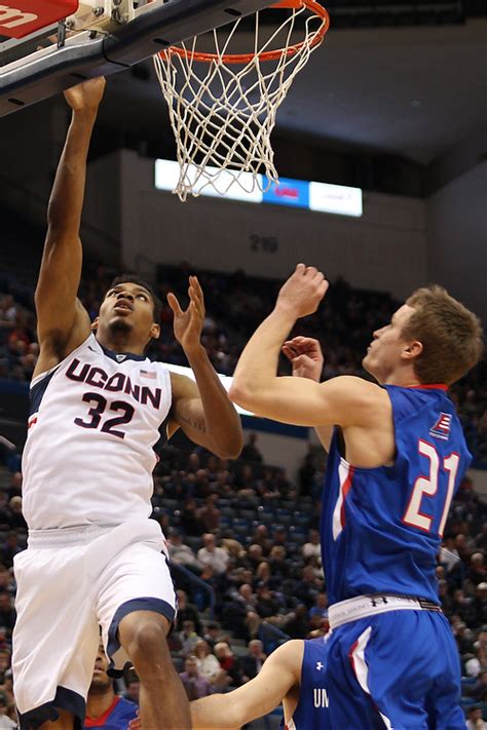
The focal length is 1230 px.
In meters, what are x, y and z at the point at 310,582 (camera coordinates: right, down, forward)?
(0.79, 2.54, 14.41)

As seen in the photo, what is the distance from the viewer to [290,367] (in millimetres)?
22641

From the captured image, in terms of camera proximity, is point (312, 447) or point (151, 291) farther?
point (312, 447)

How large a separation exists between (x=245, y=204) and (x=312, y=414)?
69.6 ft

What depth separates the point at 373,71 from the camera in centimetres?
2141

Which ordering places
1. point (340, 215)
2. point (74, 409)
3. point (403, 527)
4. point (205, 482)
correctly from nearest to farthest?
point (403, 527), point (74, 409), point (205, 482), point (340, 215)

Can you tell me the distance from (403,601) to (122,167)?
20194 millimetres

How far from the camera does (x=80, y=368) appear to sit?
15.5 ft

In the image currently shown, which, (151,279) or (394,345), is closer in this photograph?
(394,345)

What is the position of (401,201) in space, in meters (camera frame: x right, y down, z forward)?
(3.37, -3.49, 26.38)

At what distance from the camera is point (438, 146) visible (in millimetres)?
25344

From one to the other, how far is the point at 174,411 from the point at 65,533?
28.3 inches

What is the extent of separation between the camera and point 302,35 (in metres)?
15.6

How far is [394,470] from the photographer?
3934 mm

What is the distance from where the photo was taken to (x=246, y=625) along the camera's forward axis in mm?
13008

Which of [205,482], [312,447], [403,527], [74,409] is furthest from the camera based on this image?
[312,447]

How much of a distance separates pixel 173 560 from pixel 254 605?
1.05 meters

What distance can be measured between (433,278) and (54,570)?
22585 mm

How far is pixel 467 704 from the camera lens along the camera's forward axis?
12156 mm

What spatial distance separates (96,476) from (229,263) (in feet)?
66.4

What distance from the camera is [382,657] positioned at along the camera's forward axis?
12.3 ft

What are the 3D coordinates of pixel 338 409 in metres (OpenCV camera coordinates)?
(0.30, 0.14, 3.92)
